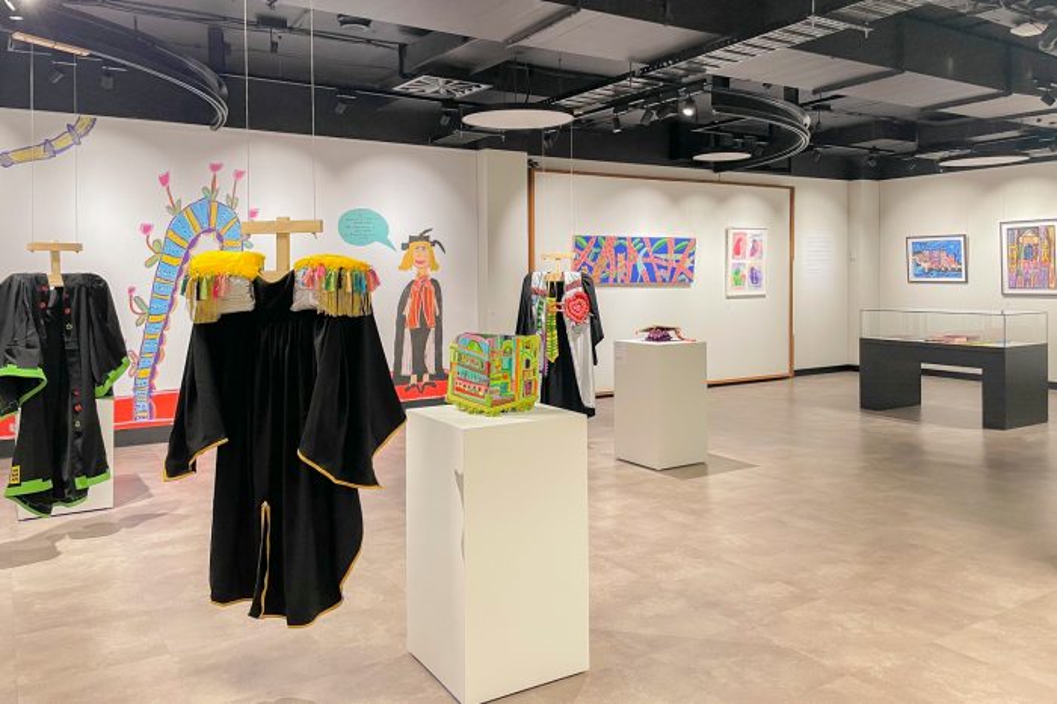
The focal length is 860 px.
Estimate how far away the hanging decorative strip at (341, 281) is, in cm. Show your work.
Endpoints: (296, 284), (379, 284)
Real span ≈ 27.5 cm
Span in pixels = 379 - 296 = 83 px
Depth = focal length * real span / span in pixels = 860 * 27.5 / 83 = 284.9 cm
